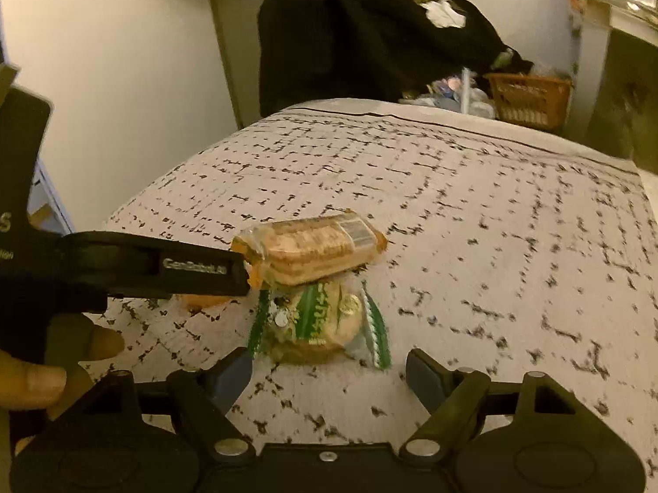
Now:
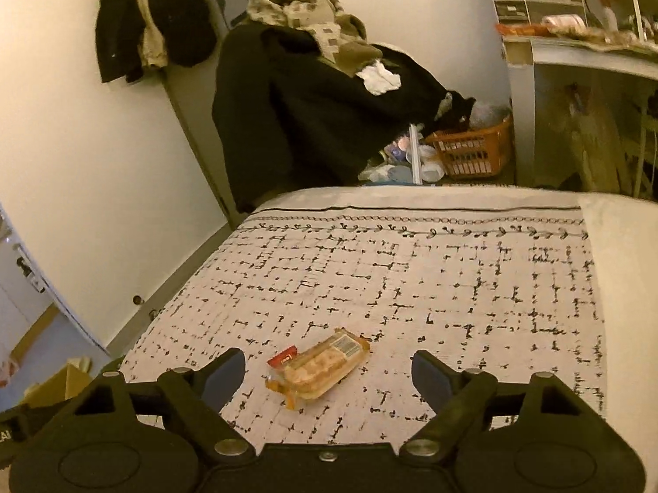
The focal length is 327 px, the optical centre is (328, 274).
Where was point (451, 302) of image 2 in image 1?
[508, 214]
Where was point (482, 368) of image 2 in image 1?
[551, 286]
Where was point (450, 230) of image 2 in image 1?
[504, 155]
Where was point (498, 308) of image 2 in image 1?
[564, 231]
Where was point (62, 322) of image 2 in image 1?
[51, 221]
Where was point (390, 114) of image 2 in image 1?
[446, 52]
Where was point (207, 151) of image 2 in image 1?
[238, 71]
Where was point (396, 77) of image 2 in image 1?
[461, 17]
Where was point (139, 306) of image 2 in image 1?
hidden
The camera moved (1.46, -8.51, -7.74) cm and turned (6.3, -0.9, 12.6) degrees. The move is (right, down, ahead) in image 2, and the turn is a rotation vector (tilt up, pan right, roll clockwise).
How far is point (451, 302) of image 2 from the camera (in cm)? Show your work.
In image 1: (508, 214)
Lens distortion: too large to triangulate
Estimated depth ~ 32.0 cm
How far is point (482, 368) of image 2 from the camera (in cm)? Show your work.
In image 1: (551, 286)
Lens distortion: too large to triangulate
Estimated depth ~ 24.8 cm
